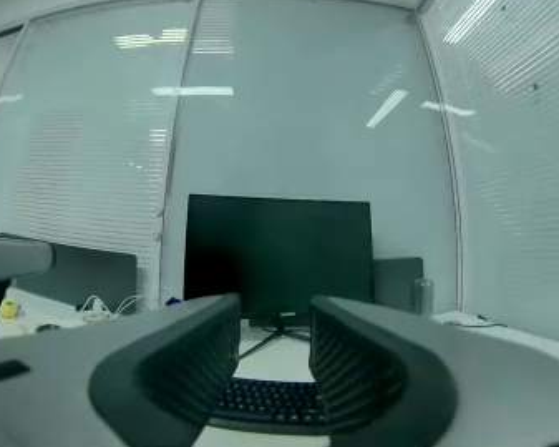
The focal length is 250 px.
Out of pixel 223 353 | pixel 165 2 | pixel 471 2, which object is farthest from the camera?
pixel 165 2

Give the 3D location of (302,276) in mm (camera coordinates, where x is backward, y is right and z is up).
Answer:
(-793, 72, -166)

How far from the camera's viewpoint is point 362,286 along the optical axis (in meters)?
0.844

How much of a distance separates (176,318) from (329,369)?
65mm

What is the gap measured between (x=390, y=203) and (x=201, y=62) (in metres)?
1.060

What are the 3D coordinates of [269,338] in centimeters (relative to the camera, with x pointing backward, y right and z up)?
(-80.4, -3.0, -37.1)

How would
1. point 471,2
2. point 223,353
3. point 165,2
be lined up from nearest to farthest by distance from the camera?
point 223,353 < point 471,2 < point 165,2

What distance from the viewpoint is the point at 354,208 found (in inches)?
33.86

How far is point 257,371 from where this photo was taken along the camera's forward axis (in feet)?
2.057

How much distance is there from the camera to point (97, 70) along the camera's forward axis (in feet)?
3.076

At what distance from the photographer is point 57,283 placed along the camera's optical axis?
0.854 m

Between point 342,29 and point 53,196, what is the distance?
1640 millimetres

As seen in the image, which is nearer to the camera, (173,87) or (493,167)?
(493,167)

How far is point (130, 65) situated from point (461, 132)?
5.264 ft

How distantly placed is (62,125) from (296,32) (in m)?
1.265

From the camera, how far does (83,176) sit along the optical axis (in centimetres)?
92.4

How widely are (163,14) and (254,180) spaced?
42.03 inches

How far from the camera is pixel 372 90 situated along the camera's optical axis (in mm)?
1013

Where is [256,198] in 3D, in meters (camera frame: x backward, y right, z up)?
(-0.774, -0.072, 0.076)

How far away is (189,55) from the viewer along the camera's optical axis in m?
0.972

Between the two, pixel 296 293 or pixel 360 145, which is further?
pixel 360 145

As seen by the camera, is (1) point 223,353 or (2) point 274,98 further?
(2) point 274,98

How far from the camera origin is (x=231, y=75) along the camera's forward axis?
97.9 centimetres
